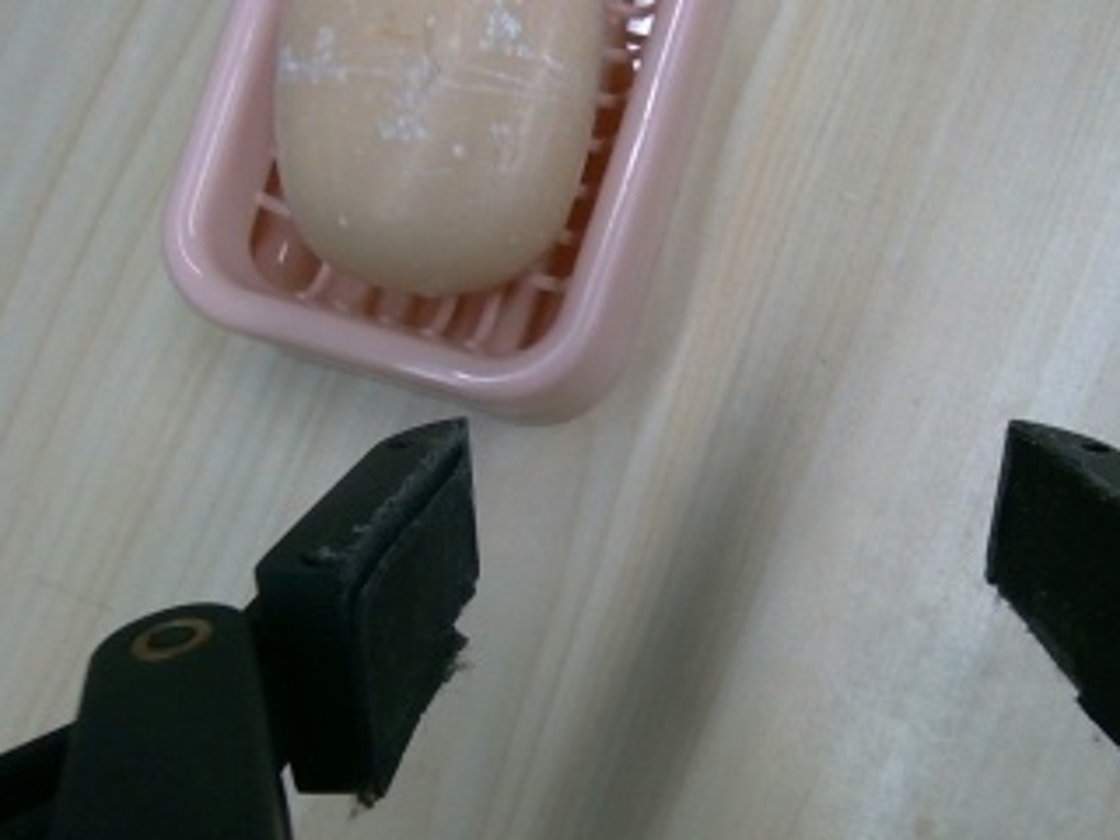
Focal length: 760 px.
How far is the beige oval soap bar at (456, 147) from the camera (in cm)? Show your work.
Real size ≈ 5.3 cm
Edge pixels: (278, 147), (586, 147)
Size in the image = 586 − 278 = 308 px
Depth = focal length × real size ÷ size in the image = 760 × 5.3 ÷ 308 = 13.1 cm
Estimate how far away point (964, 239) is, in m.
0.16
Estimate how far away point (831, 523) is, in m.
0.16
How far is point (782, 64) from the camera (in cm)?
16.8
